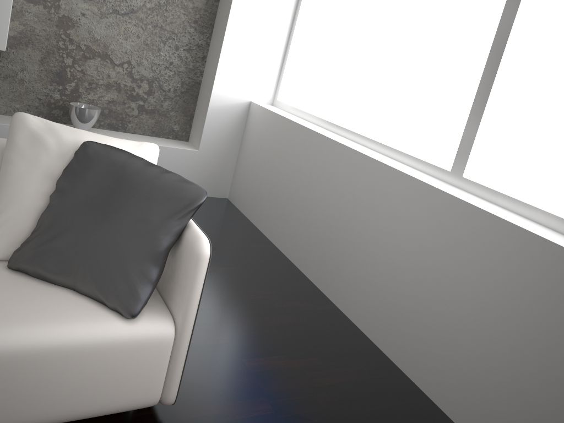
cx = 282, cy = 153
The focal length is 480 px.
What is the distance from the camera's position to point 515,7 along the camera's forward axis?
224 cm

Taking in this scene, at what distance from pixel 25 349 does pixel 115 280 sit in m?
0.30

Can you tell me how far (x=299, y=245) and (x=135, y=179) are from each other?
1708mm

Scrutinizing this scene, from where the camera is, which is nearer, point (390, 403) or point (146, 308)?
point (146, 308)

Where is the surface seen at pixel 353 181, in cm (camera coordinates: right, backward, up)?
(41, -277, -16)

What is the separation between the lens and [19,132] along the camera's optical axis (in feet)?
5.71

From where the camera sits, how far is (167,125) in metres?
4.08

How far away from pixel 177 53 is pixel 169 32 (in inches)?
6.8

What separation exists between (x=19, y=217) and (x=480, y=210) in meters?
1.77

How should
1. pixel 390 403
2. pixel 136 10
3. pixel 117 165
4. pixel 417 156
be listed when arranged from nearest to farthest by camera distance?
1. pixel 117 165
2. pixel 390 403
3. pixel 417 156
4. pixel 136 10

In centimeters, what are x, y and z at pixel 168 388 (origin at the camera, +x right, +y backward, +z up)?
(-37, -159, -77)

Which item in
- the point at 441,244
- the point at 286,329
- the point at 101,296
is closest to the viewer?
the point at 101,296

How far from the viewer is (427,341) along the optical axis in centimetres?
219

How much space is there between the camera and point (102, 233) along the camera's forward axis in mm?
1582

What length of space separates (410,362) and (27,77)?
3.13 metres

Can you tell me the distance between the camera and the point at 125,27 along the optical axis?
12.2ft

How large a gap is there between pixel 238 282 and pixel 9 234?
1.37m

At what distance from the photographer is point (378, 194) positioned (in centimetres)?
258

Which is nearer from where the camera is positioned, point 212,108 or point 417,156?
point 417,156

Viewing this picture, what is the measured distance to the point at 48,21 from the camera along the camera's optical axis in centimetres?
347

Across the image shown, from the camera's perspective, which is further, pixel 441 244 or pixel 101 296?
pixel 441 244

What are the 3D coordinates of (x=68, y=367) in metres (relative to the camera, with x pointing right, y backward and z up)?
(-0.61, -1.38, -0.61)

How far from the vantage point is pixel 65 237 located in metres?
1.60
